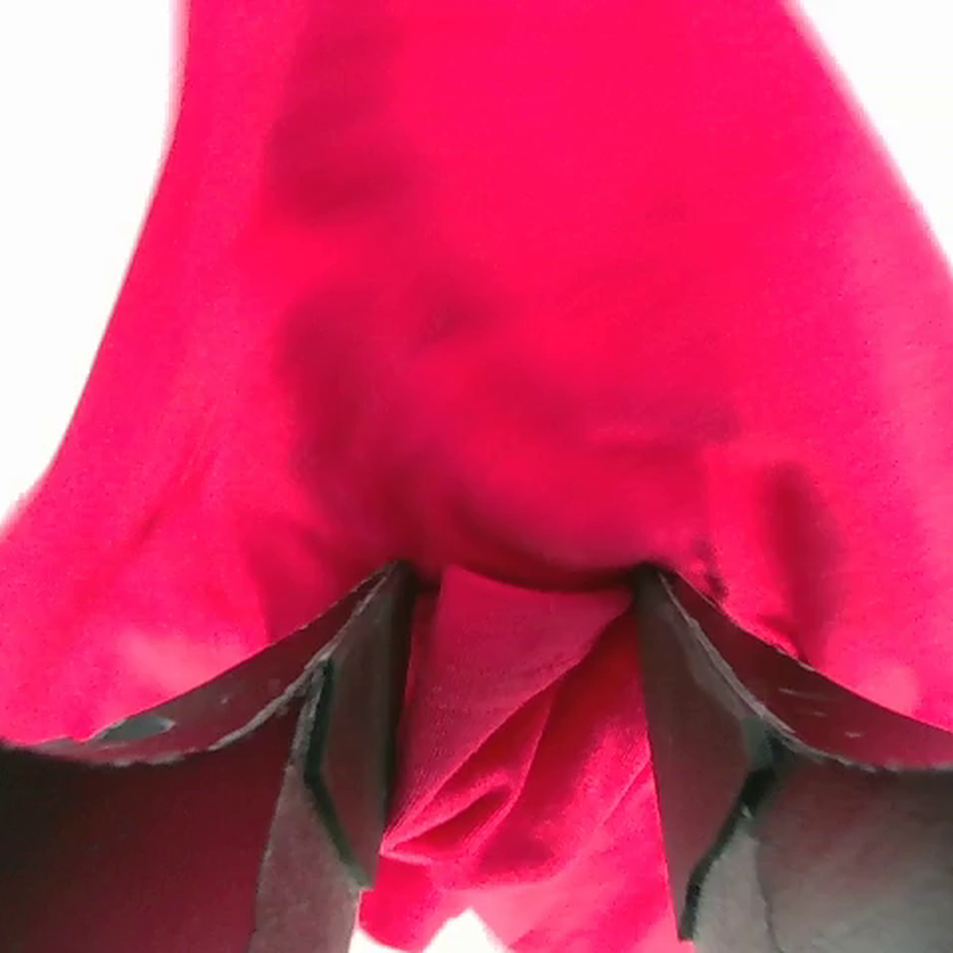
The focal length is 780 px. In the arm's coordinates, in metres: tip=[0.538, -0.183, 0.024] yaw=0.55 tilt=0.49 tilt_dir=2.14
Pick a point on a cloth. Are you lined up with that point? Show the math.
Cloth: pixel (533, 298)
Going straight down, the gripper lands at: (520, 576)
Error right in the picture ≈ 0.002 m
Error up in the picture ≈ 0.054 m
Picture right, in the arm's axes = (cos(yaw), sin(yaw)) = (cos(0.55), sin(0.55)) = (0.853, 0.523)
Picture up, in the arm's axes = (-sin(yaw), cos(yaw)) = (-0.523, 0.853)
Move = error right * picture right + error up * picture up = 0.002 * (0.853, 0.523) + 0.054 * (-0.523, 0.853) = (-0.027, 0.047) m
New position = tip + move = (0.538, -0.183) + (-0.027, 0.047) = (0.511, -0.136) m
Length of the move = sqrt((-0.027)^2 + 0.047^2) = 0.054 m
Lined up (within 0.02 m)? 0.054 >= 0.02, so no
